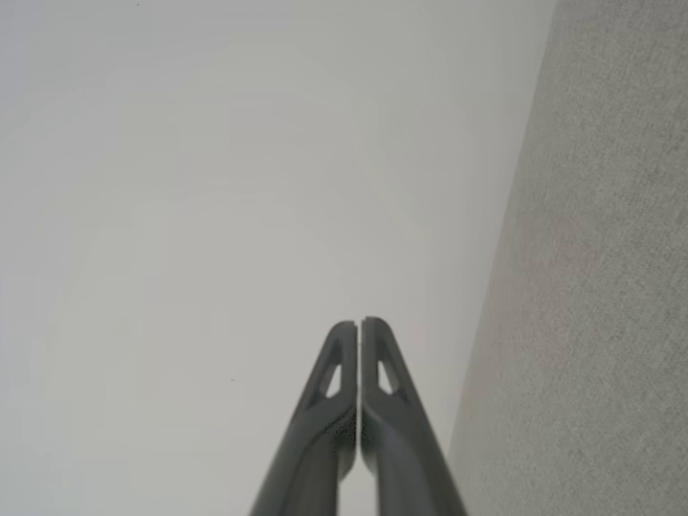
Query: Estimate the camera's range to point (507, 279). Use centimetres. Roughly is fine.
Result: About 37 centimetres
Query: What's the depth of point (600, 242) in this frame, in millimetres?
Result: About 233 millimetres
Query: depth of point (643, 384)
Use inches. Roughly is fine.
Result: About 8 inches
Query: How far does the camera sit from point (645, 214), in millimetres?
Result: About 199 millimetres
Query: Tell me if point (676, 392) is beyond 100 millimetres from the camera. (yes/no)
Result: Yes
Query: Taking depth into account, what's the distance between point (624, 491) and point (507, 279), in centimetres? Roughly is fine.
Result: About 19 centimetres
